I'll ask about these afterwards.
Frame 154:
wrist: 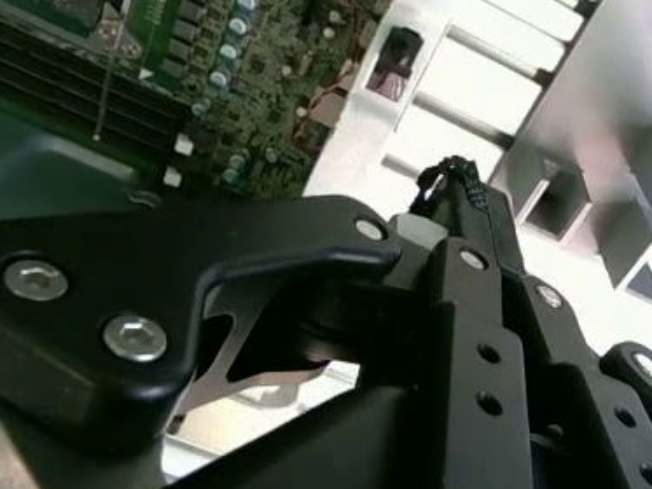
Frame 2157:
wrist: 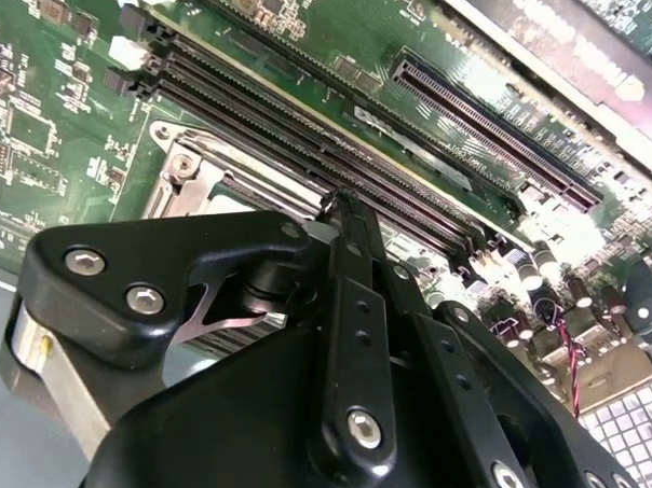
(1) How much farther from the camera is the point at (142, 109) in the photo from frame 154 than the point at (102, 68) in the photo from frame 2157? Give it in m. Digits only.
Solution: 0.223
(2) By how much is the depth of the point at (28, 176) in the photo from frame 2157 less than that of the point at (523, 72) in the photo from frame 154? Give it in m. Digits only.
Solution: 0.172
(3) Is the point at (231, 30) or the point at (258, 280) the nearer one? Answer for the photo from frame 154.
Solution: point at (258, 280)
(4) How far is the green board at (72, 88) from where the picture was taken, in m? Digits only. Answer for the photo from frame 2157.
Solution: 0.152
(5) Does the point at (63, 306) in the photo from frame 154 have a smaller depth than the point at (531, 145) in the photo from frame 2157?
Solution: Yes
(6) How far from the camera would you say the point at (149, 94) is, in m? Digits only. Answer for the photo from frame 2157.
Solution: 0.139
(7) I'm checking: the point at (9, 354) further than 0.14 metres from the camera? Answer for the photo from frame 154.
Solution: No
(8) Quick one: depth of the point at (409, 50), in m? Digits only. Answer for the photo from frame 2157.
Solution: 0.137
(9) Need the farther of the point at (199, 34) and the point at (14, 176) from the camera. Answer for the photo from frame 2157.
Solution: point at (14, 176)
